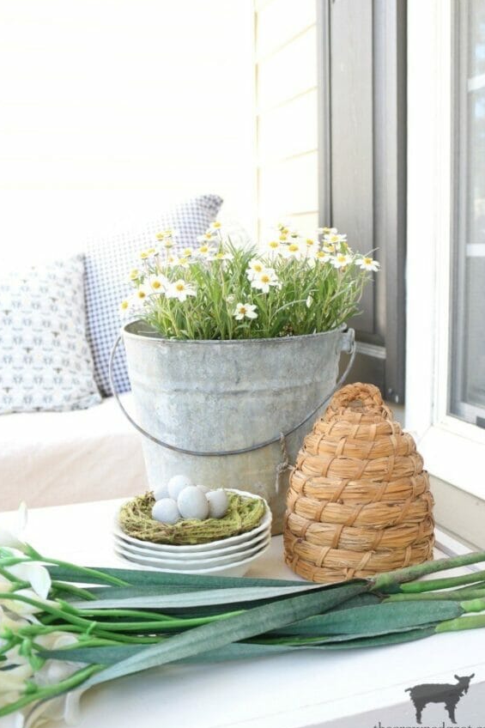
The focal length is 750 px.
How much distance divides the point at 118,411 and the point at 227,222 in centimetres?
88

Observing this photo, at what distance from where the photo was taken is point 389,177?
1.58m

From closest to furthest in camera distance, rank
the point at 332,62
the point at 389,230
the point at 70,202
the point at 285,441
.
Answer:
the point at 285,441 < the point at 389,230 < the point at 332,62 < the point at 70,202

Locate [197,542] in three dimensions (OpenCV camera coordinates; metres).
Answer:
(-0.05, 0.20, 0.82)

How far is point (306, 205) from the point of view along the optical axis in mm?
2444

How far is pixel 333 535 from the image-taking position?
83cm

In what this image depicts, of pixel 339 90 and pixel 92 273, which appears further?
pixel 92 273

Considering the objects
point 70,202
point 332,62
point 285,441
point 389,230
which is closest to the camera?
point 285,441

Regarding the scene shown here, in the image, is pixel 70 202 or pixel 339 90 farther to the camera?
pixel 70 202

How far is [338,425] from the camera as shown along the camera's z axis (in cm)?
86

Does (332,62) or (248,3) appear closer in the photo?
(332,62)

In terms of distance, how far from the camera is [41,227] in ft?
8.90

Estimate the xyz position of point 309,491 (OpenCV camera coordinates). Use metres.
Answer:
(0.08, 0.14, 0.85)

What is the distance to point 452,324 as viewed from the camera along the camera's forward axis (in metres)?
1.41

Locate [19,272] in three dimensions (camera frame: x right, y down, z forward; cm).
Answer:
(-61, -25, 204)

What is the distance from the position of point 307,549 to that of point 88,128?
237cm

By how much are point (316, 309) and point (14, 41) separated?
2.24 m

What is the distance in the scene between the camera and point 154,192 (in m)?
2.96

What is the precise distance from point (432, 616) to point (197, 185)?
8.22ft

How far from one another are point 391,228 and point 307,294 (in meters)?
0.63

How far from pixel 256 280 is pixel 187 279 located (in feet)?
0.41

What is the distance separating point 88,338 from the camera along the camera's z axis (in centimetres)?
213

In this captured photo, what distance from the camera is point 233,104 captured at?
300 cm
